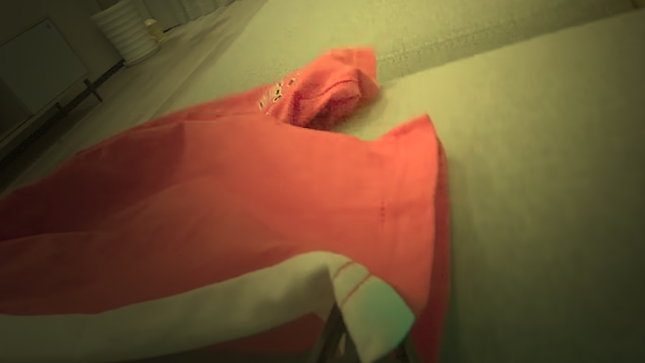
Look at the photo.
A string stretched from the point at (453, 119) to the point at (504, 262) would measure 0.110 m.
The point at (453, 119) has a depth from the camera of 0.233 m.
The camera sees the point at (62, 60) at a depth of 2.718 m.
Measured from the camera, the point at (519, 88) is 0.234 m away.
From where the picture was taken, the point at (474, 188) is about 0.176 m away.
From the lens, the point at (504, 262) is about 0.139 m away.
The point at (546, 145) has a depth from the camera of 0.181 m.
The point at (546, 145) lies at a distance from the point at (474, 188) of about 0.036 m.
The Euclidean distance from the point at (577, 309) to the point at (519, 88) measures 0.148 m.
